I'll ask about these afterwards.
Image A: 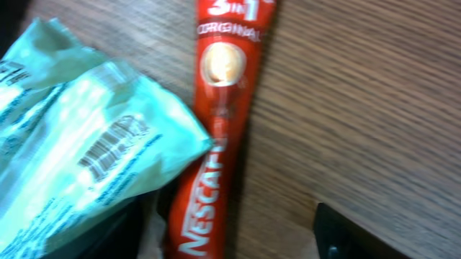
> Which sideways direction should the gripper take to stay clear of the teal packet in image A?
right
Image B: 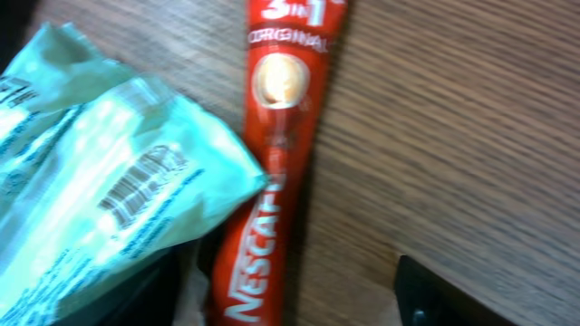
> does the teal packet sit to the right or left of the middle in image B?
left
